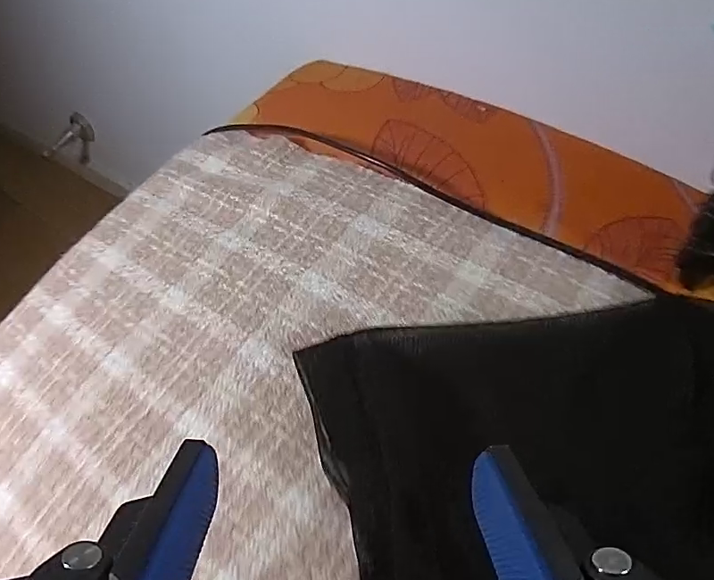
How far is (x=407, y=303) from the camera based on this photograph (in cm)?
21.9

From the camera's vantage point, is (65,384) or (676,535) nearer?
(676,535)

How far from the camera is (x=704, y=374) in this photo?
0.179m

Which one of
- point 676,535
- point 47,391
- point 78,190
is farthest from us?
point 78,190

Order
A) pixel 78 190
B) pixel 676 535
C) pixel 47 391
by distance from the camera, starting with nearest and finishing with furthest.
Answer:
pixel 676 535 < pixel 47 391 < pixel 78 190

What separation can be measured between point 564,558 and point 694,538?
0.389 ft

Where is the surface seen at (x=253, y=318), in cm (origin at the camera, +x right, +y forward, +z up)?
(-4.2, 21.8, -1.1)

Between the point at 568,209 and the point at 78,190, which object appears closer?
the point at 568,209

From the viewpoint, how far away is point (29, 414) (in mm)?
201

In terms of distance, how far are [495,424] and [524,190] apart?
0.122 meters

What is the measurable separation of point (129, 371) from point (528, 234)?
0.600ft

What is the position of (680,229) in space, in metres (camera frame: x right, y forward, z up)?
(0.162, 0.240, 0.031)

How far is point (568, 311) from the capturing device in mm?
212

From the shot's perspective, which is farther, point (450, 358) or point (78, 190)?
point (78, 190)

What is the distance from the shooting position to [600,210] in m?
0.247

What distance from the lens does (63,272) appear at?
0.242m

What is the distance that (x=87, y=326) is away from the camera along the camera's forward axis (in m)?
0.223

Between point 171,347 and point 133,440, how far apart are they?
41 mm

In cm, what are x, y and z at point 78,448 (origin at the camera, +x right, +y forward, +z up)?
(-11.0, 19.2, -6.2)

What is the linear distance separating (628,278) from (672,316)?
0.031 m

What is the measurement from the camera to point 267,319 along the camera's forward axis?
21.7 cm

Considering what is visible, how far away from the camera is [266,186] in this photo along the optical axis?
261 millimetres

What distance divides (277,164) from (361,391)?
0.131 m
